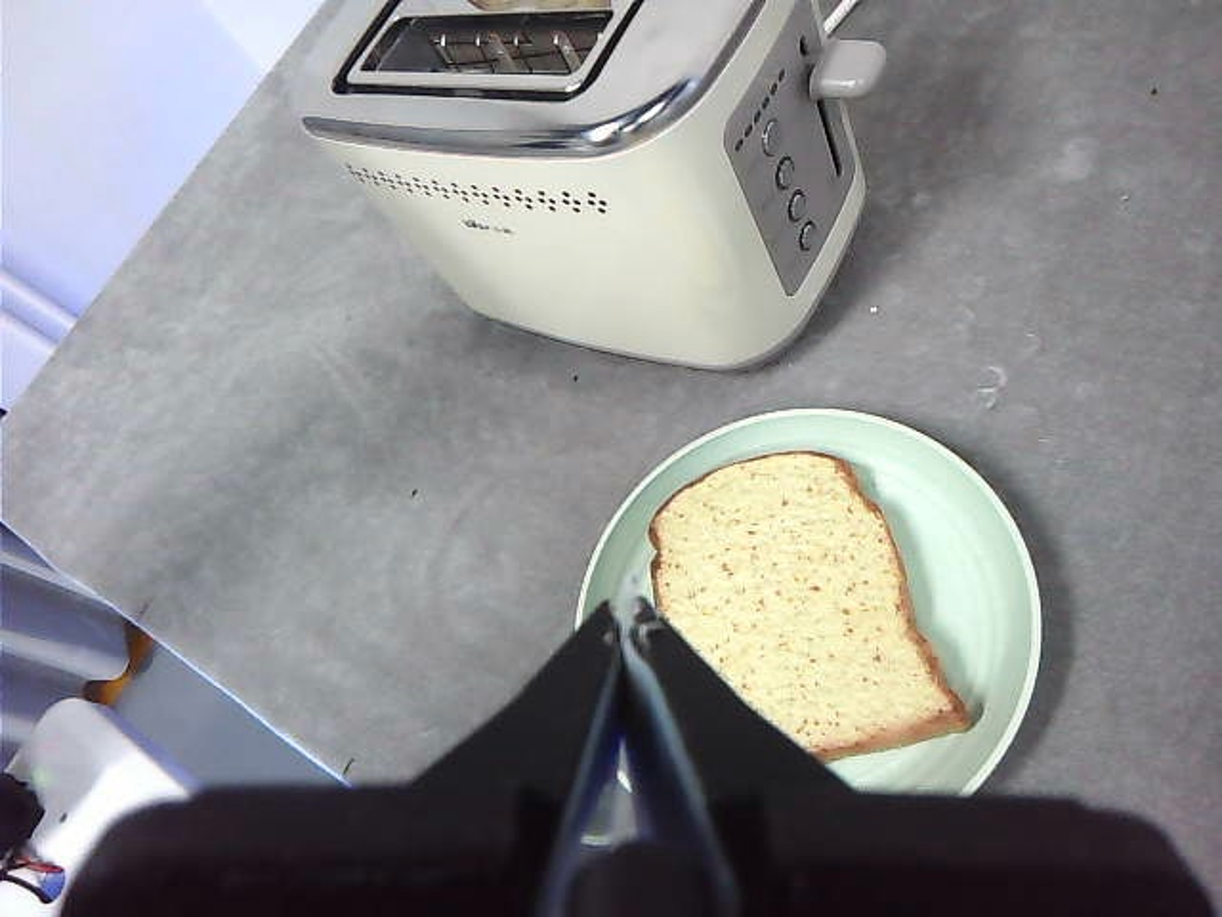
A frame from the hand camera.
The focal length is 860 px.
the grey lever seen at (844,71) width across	2.9 centimetres
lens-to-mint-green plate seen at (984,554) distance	36.8 centimetres
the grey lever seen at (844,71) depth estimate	37.1 centimetres
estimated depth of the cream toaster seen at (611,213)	36.4 centimetres
